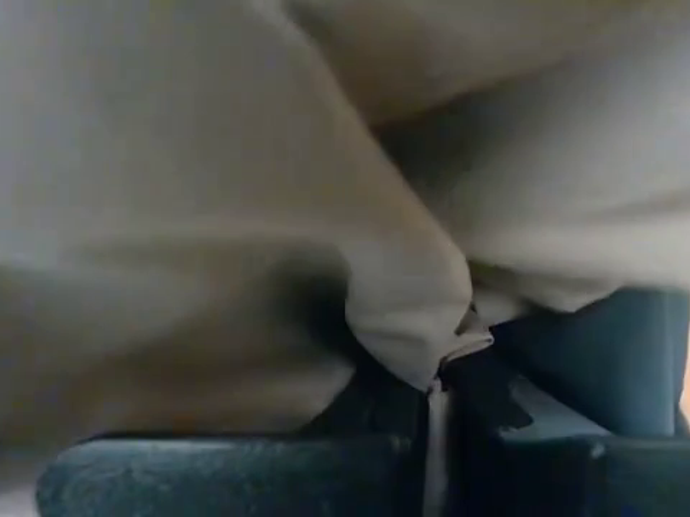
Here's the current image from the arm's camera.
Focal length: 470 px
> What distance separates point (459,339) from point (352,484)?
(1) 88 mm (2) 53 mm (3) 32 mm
2
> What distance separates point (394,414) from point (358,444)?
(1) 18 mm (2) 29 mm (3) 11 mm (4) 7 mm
2
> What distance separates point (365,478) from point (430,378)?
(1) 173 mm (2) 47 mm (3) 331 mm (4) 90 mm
2
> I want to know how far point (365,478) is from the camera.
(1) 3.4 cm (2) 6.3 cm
1
